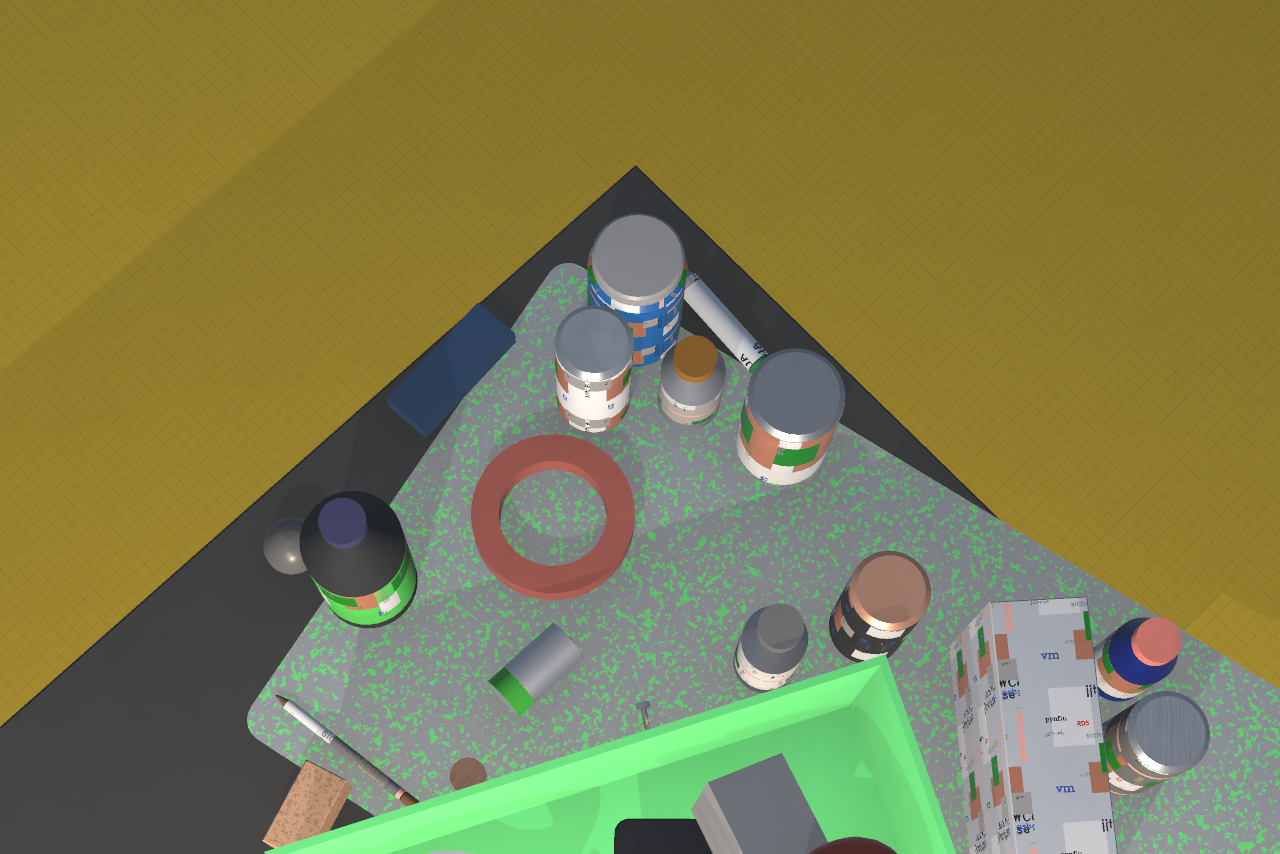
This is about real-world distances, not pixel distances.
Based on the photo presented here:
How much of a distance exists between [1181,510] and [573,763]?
1.221m

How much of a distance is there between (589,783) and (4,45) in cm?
141.7

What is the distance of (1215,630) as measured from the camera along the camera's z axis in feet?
7.667

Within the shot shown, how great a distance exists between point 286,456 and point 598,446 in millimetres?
877

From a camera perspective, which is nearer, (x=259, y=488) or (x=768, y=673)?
(x=768, y=673)

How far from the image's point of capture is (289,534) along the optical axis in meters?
1.501

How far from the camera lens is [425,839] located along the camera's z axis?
1469 millimetres

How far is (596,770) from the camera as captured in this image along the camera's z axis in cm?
140.6

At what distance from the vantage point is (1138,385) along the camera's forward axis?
94.94 inches

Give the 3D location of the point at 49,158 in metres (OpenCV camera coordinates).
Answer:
(-0.669, -0.304, 2.455)

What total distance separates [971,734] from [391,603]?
402 mm

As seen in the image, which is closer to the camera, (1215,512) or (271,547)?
(271,547)

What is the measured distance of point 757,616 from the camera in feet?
4.669

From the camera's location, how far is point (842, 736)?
1.507 metres

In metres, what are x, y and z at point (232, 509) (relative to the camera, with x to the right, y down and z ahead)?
(-0.441, 0.089, 2.348)

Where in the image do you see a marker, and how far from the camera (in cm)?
[723, 323], 157.3 cm

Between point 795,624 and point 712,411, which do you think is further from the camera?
point 712,411

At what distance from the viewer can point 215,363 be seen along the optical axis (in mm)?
2393
